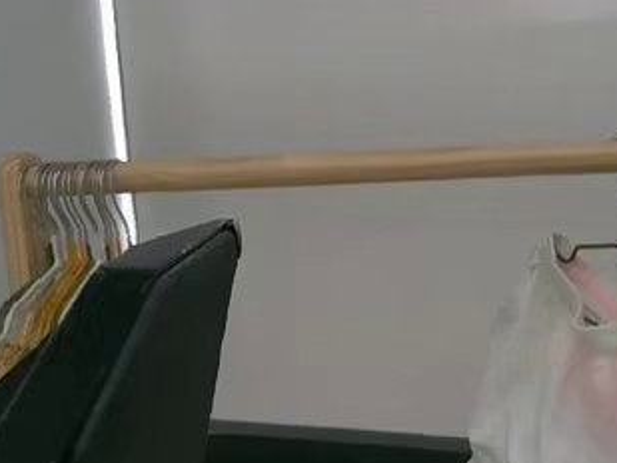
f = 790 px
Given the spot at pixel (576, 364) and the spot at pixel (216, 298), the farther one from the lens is the spot at pixel (576, 364).
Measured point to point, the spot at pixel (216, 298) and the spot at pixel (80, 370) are 2.6 centimeters apart.
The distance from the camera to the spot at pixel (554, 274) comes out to 59.4 centimeters.
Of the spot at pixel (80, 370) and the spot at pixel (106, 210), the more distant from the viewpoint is the spot at pixel (106, 210).
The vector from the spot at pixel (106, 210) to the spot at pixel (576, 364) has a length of 40.4 centimeters.
